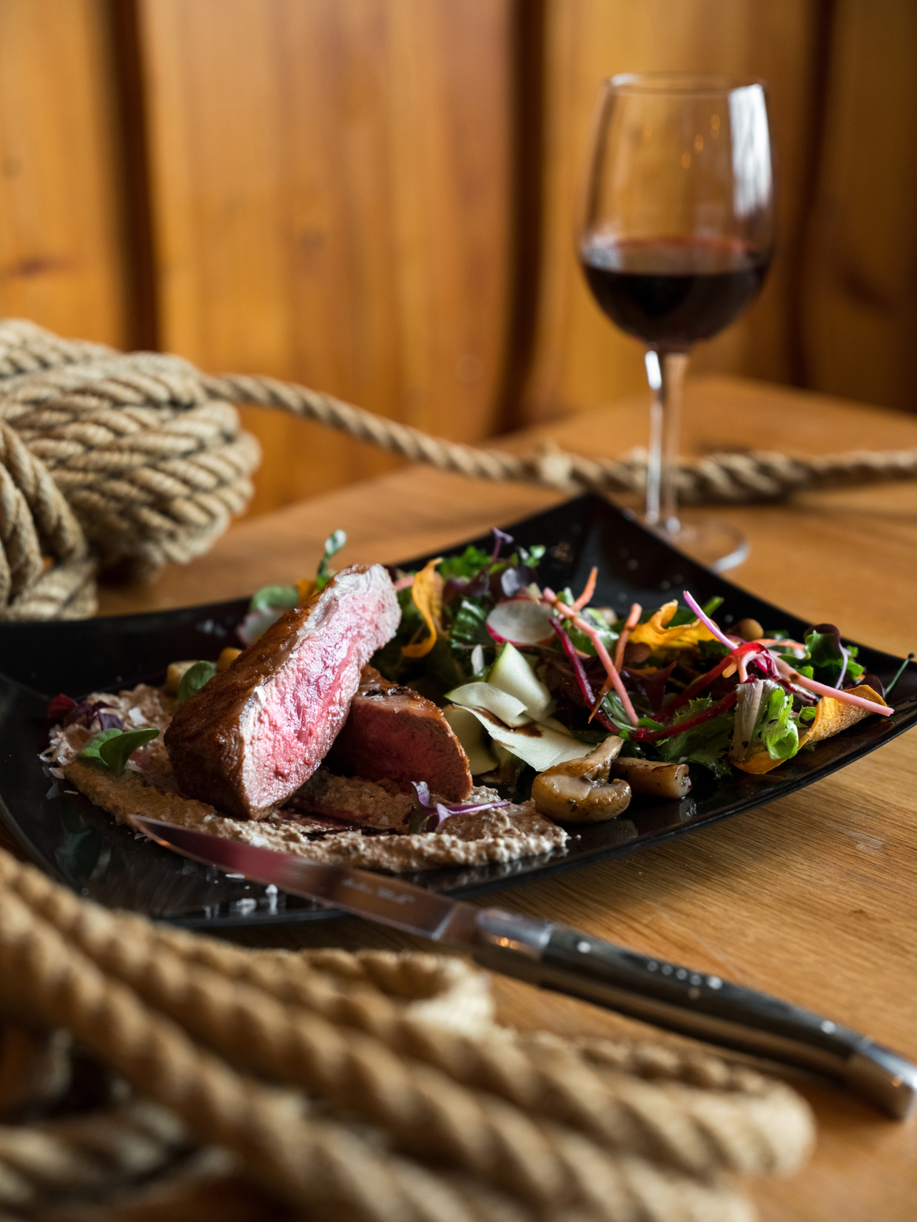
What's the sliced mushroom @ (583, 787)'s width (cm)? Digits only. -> 2
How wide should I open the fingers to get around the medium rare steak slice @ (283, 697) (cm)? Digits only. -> 4
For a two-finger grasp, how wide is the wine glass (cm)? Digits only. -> 8
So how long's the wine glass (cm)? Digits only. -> 20
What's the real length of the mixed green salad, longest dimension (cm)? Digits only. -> 22
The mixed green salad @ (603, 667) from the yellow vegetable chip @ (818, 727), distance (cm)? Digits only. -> 8
